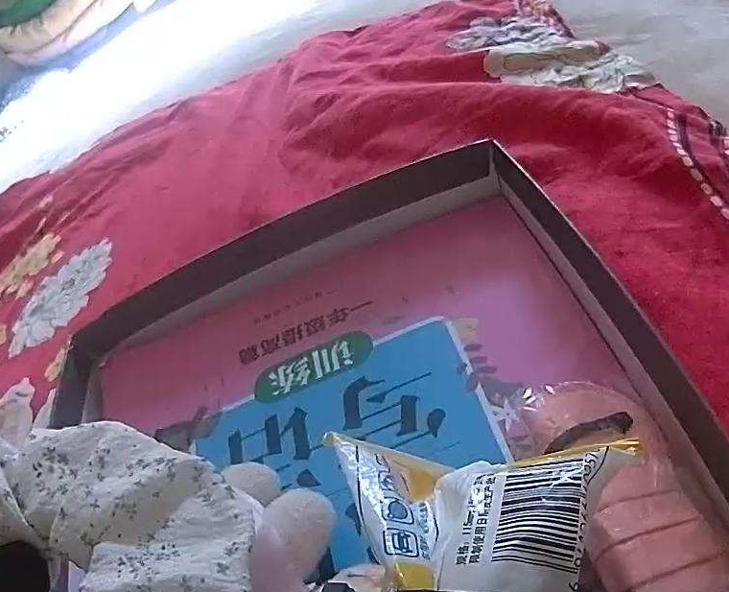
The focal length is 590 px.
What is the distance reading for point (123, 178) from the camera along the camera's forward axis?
0.533 metres

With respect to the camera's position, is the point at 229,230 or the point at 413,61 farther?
the point at 413,61

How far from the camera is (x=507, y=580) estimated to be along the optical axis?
0.082 meters

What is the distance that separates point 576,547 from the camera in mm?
81

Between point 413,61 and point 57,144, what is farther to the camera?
point 57,144

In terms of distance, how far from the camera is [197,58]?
829 mm

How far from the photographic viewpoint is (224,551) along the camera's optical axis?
0.112 meters

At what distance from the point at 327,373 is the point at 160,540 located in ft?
0.399

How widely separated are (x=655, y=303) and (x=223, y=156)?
1.157 feet

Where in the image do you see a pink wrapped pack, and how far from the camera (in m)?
(653, 549), 0.113 m

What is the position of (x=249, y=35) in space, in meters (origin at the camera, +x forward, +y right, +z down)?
(0.803, -0.175, -0.387)

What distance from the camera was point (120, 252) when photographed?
41.1cm

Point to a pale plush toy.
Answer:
(287, 530)

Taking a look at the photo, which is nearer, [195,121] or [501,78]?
[501,78]

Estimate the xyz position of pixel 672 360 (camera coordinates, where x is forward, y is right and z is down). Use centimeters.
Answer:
(14.8, 8.5, 1.5)

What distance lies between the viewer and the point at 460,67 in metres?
0.409

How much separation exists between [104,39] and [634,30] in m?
1.689

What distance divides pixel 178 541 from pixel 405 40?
0.496 meters

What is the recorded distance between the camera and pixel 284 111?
1.513 feet
